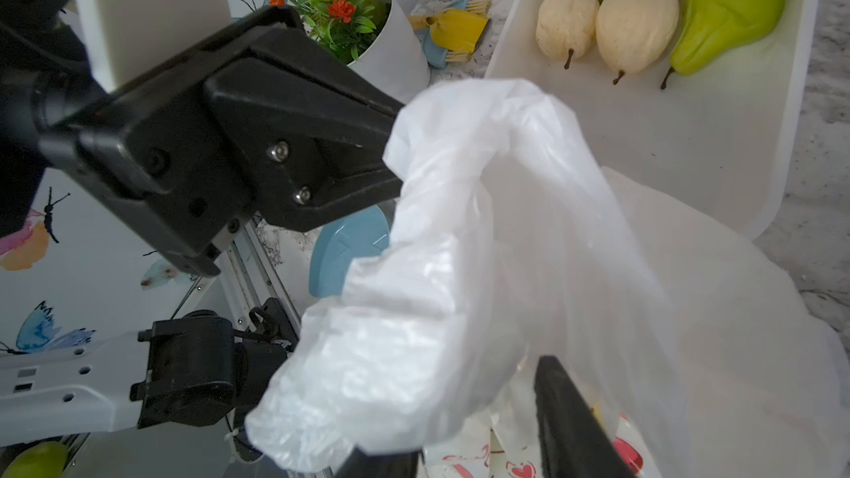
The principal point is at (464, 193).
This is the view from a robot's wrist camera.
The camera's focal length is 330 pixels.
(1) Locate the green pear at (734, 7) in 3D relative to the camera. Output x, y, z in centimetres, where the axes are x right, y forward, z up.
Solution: (21.7, 27.0, 14.2)
